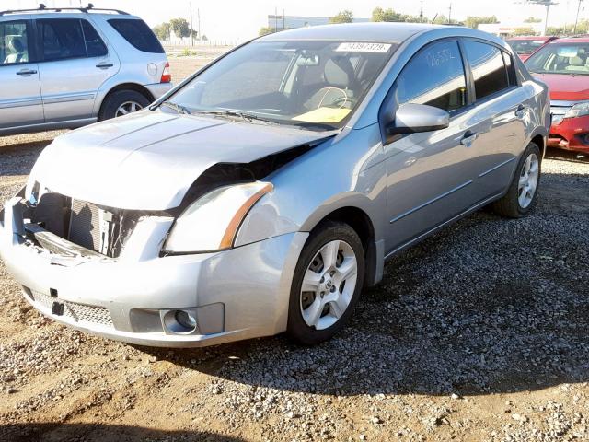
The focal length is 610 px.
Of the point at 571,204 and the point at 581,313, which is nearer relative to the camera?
the point at 581,313

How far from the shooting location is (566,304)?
155 inches

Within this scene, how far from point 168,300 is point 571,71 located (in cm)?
817

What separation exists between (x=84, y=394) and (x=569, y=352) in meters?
2.55

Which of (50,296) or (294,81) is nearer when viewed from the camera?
(50,296)

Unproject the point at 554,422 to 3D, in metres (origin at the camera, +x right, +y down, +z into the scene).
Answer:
(1.18, 0.91, 2.77)

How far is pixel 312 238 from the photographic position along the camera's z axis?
3.11 metres

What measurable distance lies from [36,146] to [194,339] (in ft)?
23.7

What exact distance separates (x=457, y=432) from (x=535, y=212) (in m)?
3.68

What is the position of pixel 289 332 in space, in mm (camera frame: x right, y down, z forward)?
(-26, 575, 3146)

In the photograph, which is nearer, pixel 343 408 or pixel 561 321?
pixel 343 408

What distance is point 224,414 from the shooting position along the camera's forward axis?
109 inches

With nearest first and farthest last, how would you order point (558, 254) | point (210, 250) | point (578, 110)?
point (210, 250) < point (558, 254) < point (578, 110)

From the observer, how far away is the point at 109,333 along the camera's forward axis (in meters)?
2.87

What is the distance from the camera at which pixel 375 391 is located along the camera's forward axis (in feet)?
9.71

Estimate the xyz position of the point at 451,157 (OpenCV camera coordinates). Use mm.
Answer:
(1076, -439, 4195)

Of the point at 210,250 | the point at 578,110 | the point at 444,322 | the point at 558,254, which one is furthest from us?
the point at 578,110

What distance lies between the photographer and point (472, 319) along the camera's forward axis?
3.70m

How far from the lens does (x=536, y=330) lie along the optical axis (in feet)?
11.8

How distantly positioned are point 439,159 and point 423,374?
5.08ft

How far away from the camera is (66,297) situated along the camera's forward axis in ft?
9.38

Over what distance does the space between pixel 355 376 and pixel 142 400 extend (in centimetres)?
104

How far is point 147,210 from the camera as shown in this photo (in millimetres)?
2818
